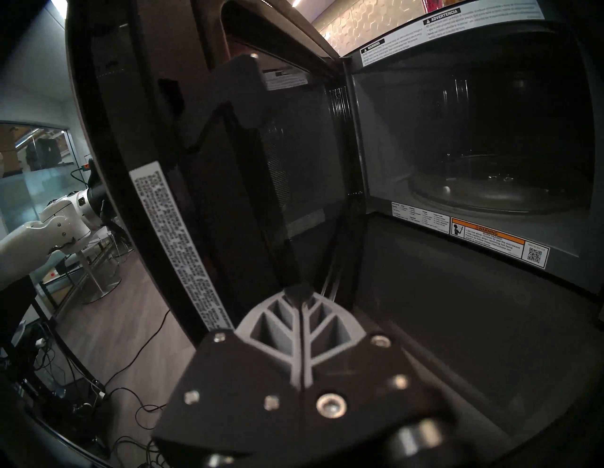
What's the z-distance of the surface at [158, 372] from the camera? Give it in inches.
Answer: 48.8 inches
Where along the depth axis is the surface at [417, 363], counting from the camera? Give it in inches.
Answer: 7.2 inches
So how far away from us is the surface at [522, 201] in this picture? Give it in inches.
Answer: 10.3 inches
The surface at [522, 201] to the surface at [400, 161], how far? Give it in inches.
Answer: 9.8 inches
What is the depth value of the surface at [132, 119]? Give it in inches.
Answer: 3.5 inches
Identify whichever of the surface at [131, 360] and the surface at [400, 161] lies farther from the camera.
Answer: the surface at [131, 360]
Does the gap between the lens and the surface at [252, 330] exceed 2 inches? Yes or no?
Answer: yes
